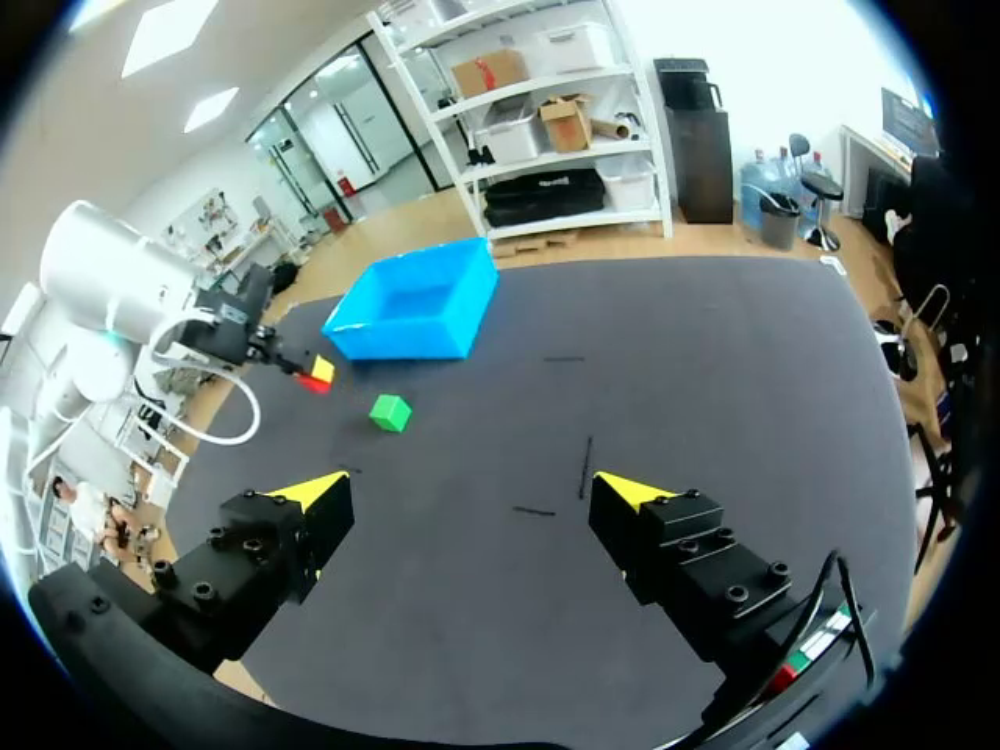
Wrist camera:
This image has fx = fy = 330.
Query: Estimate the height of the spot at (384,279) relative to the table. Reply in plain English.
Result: Its height is 1.7 in.
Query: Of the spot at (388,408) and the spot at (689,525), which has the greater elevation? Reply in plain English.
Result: It's the spot at (689,525).
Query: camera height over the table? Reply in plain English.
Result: It's 10.6 in up.
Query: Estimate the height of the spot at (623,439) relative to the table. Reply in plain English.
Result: Its height is 0.0 in.
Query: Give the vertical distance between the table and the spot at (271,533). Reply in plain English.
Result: It's 8.7 in up.
